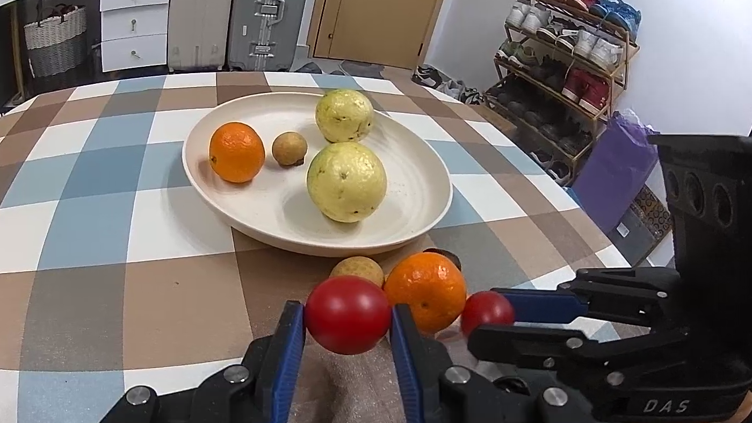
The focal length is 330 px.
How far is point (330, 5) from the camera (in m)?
1.885
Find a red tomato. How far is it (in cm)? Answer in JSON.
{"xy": [348, 315], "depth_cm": 9.7}
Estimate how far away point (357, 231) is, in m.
0.230
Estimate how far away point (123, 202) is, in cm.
20.3
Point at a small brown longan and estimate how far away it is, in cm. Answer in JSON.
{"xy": [290, 148], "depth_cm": 25.2}
